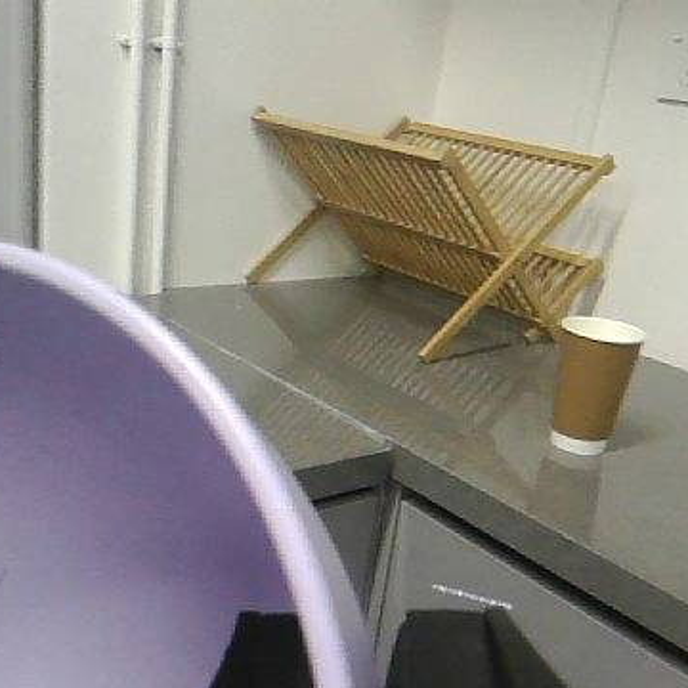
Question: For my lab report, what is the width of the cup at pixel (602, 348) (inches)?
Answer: ~3 inches

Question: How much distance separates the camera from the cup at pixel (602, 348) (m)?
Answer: ~0.97 metres

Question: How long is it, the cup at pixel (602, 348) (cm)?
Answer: ~15 centimetres

